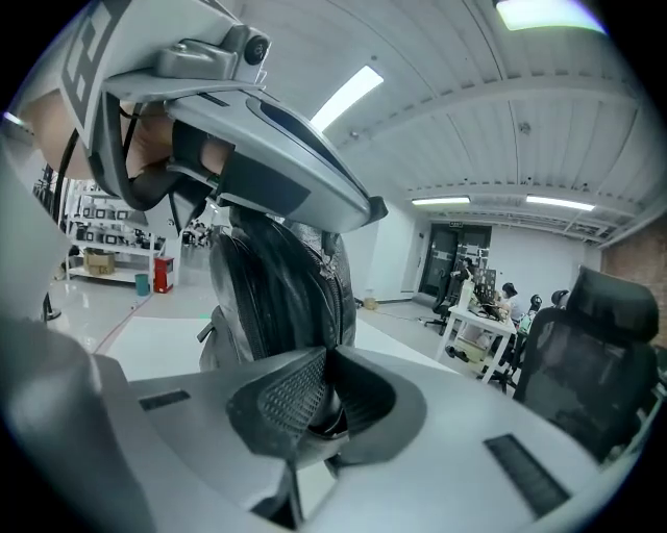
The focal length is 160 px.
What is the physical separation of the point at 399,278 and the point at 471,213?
2555mm

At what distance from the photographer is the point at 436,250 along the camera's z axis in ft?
13.98

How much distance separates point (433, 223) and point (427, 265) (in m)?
1.35

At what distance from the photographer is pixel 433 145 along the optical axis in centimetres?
168.9

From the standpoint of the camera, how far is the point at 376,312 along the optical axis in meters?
3.09

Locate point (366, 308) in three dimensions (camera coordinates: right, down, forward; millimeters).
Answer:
(725, 818, 3230)

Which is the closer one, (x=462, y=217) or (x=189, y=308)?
(x=189, y=308)

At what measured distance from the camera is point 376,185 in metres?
3.27

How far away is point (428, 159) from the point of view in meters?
2.04

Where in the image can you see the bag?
[275, 292]

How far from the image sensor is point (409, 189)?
332.5cm

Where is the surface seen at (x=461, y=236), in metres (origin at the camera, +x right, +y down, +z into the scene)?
(3.625, -0.932, 3.652)

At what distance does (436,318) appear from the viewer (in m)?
3.12

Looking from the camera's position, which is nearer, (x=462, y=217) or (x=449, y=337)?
(x=449, y=337)

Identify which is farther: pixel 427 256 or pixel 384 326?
pixel 427 256

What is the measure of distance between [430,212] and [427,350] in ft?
12.55

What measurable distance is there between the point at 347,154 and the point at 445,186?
2.14m

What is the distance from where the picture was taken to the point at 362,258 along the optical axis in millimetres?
3437
